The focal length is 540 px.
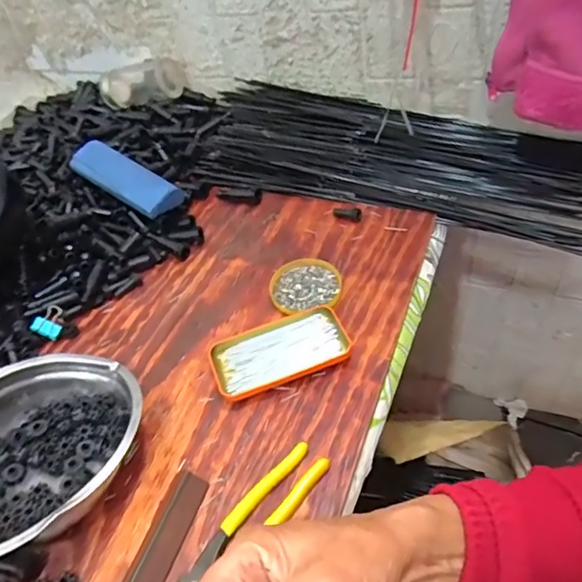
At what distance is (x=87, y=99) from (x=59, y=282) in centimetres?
48.9

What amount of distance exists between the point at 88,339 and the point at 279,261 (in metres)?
0.255

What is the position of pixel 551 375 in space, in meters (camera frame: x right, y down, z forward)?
(0.606, 0.199, 1.240)

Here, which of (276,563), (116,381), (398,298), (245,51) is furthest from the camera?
(245,51)

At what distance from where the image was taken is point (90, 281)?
0.672 metres

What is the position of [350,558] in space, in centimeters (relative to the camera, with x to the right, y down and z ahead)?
(2.8, 12.8, 24.8)

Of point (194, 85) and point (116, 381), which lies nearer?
point (116, 381)

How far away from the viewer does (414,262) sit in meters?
0.681

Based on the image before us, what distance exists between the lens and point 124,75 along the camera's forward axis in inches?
38.18

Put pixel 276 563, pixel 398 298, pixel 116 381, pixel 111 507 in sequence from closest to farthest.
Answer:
pixel 276 563 < pixel 111 507 < pixel 116 381 < pixel 398 298

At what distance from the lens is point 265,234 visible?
74.0cm

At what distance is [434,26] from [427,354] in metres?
0.771

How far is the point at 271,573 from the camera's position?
0.252 metres

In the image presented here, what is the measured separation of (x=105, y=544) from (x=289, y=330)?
278mm

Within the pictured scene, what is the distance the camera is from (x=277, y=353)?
1.918 ft

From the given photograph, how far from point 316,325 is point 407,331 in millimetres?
109

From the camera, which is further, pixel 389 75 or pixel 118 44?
pixel 118 44

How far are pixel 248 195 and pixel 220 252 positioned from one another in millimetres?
118

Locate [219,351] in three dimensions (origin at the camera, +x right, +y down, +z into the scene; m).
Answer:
(-0.079, 0.068, 0.587)

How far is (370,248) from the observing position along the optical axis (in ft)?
2.267

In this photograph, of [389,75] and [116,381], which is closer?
[116,381]

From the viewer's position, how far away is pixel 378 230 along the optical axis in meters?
0.708

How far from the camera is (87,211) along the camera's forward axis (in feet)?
2.412
